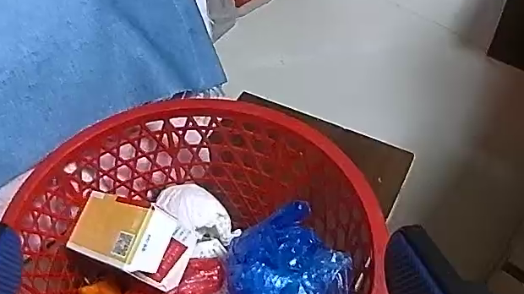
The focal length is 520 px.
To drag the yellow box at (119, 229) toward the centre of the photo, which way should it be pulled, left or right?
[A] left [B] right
[B] right
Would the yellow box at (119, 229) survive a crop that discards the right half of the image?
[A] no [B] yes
[B] yes
